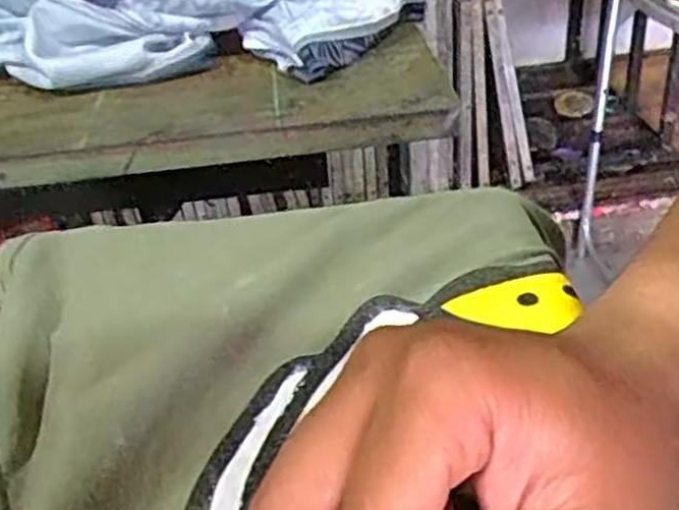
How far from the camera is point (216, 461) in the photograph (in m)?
0.24

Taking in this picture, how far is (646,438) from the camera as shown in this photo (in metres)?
0.18

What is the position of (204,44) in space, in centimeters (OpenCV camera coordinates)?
(-8.6, -13.4, 50.5)

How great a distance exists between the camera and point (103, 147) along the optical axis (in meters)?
0.43

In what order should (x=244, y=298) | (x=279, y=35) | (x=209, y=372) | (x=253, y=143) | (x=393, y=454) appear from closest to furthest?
1. (x=393, y=454)
2. (x=209, y=372)
3. (x=244, y=298)
4. (x=253, y=143)
5. (x=279, y=35)

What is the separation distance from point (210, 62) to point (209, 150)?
0.336 feet

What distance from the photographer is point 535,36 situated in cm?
253.4

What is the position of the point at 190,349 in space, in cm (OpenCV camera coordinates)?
(-5.0, 3.2, 27.2)

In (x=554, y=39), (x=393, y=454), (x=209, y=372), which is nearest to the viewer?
(x=393, y=454)

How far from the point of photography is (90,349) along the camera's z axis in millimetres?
270

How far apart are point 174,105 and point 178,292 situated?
0.19 m

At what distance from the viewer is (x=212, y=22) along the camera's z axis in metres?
0.50

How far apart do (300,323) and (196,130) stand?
7.25 inches

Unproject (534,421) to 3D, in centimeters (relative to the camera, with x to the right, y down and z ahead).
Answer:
(4.0, 3.4, 16.3)

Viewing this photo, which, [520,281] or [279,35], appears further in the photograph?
[279,35]

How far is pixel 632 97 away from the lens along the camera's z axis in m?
2.29

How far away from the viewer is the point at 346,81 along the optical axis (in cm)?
47.4

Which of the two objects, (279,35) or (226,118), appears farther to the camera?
(279,35)

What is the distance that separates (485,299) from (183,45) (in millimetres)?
297

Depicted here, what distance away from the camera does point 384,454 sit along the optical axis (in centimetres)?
16.3

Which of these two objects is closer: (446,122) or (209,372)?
(209,372)

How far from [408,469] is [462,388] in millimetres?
19

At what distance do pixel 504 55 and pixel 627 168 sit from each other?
57.6 centimetres
